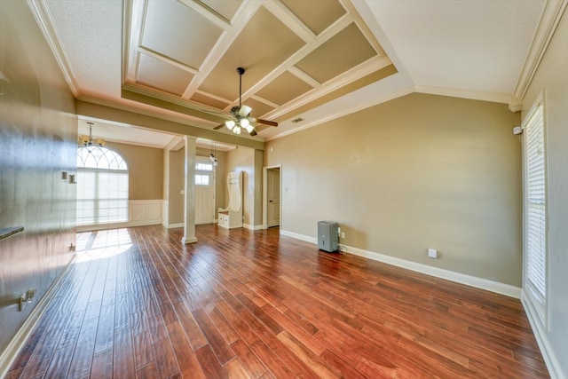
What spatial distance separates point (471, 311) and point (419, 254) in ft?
3.62

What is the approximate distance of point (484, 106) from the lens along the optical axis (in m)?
2.78

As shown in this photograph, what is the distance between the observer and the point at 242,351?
168 centimetres

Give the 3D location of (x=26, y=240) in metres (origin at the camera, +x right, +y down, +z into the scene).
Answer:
(-2.40, 0.48, 1.82)

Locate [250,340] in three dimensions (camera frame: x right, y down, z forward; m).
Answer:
(-0.31, 1.39, 1.80)

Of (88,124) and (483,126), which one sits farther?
(88,124)

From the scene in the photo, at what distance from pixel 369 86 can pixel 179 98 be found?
3808mm

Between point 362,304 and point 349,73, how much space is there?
3.48 meters

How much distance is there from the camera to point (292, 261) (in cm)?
380

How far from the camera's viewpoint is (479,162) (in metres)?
2.81

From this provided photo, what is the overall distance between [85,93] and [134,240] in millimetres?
3621

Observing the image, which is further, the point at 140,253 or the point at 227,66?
the point at 140,253

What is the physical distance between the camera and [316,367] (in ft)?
5.05

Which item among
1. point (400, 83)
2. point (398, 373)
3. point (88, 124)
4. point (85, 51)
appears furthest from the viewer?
point (88, 124)

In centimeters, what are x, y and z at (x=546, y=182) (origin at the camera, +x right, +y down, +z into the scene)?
(232, -6, 174)

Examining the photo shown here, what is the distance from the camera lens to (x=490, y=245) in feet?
8.95

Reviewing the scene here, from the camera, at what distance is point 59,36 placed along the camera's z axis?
2.21m

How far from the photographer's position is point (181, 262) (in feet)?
12.3

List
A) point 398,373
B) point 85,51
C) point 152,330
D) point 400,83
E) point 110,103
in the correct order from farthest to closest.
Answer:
point 110,103 > point 400,83 > point 85,51 > point 152,330 > point 398,373

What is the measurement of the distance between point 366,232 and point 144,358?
147 inches

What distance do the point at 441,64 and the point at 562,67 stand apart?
50.0 inches

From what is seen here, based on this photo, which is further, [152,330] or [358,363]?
[152,330]

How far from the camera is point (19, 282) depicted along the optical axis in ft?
5.66
